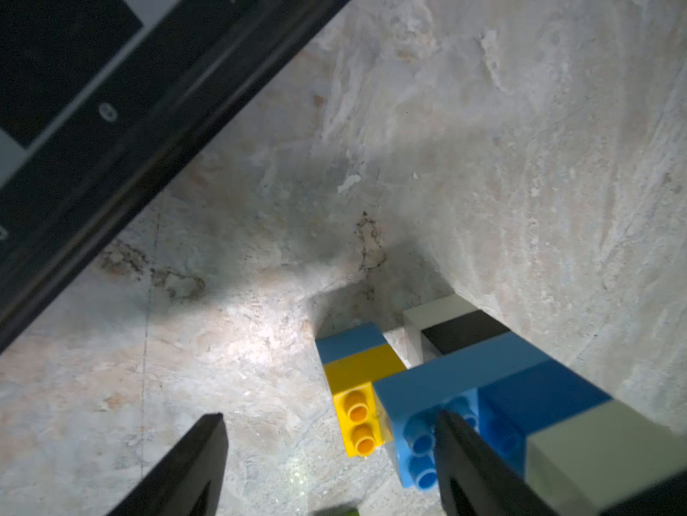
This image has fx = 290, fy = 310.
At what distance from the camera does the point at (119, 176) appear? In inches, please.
2.8 in.
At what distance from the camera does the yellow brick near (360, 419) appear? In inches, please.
4.4 in.
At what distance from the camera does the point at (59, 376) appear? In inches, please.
4.6 in.
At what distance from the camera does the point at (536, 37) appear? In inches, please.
5.3 in.
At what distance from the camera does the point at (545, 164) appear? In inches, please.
6.0 in.
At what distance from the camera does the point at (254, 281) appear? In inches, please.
5.1 in.
